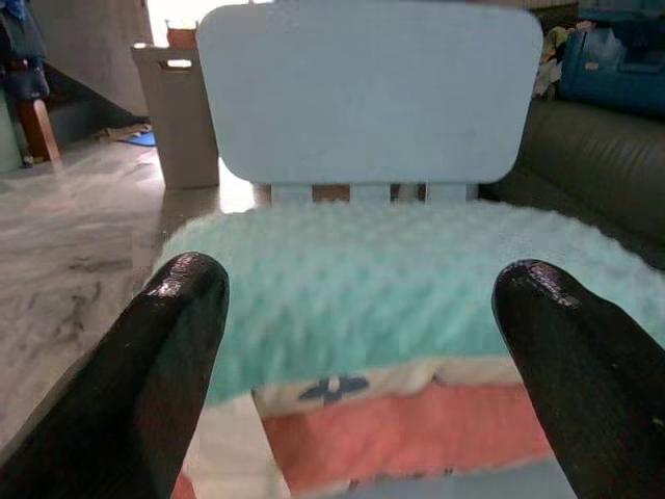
<question>Could you estimate how far the pillow @ (396,285) is from the camera? I need it in m.</question>
<answer>0.292 m</answer>
<question>As seen in the photo, which lies farther from the camera: the point at (582,463) or the point at (365,225)?</question>
<answer>The point at (365,225)</answer>
<question>Please tell me the depth of the point at (565,75) as seen from the camera. I need it in m.</question>
<answer>1.277 m</answer>
<question>Depth estimate for the point at (552,268), please. I need it in m.</question>
<answer>0.092 m</answer>
<question>Tell me how much more distant the point at (572,41) is than the point at (600,149). I need it in m.</question>
<answer>0.200 m</answer>
<question>Can you tell how far the point at (487,435) is from the camera? I need it in m.</question>
<answer>0.311 m</answer>
<question>Please determine how far apart the pillow @ (396,285) and the point at (572,41) are. I need it in m.</question>
<answer>1.336 m</answer>
